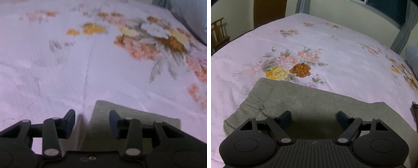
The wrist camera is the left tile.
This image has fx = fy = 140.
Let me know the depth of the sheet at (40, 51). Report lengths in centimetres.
Around 28.0 centimetres.
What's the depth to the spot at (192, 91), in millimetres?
Depth: 266 millimetres.
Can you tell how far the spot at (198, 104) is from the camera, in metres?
0.241 metres or so.
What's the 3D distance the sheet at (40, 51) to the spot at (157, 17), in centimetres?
Roughly 63.5 centimetres.
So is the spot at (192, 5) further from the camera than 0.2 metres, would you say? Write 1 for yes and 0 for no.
1
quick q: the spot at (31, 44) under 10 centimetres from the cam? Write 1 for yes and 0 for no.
0
